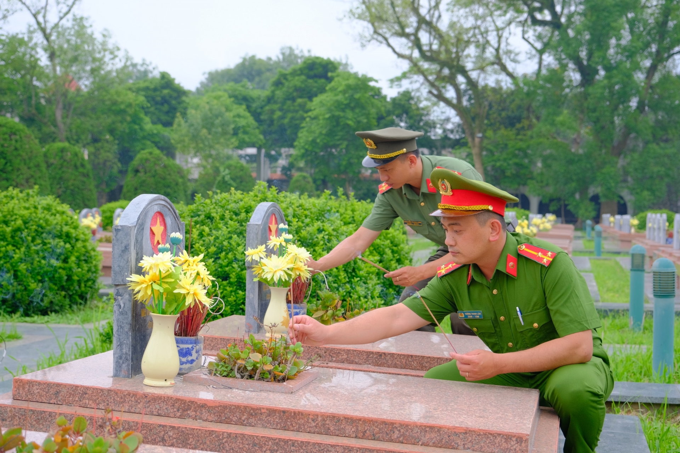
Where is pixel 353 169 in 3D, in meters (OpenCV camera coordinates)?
(0.95, -3.83, 41.94)

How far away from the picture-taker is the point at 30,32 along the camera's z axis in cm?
3616

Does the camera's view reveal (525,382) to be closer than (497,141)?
Yes

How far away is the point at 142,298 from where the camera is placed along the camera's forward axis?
2928 millimetres

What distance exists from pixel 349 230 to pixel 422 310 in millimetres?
2882

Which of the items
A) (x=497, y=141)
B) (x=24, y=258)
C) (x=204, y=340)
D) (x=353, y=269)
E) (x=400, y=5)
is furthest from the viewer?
(x=497, y=141)

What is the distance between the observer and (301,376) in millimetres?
3080

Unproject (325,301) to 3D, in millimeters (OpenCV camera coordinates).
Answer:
(-113, 581, 4781)

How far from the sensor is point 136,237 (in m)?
3.08

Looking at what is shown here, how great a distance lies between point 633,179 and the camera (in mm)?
32562

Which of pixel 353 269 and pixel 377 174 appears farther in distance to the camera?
pixel 377 174

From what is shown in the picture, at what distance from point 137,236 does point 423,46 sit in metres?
30.2

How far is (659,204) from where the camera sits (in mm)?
38469

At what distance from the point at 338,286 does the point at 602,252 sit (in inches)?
696

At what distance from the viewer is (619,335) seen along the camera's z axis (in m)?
6.51

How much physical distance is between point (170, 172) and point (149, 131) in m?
23.7

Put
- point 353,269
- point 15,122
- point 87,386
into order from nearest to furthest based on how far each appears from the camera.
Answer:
point 87,386 < point 353,269 < point 15,122

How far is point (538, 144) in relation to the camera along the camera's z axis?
34906 mm

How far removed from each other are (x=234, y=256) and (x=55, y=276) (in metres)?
3.22

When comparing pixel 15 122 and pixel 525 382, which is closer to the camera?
pixel 525 382

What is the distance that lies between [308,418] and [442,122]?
42.5 m

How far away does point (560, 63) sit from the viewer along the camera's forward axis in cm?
3272

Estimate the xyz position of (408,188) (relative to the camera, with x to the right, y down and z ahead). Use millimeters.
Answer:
(507, -282, 4570)
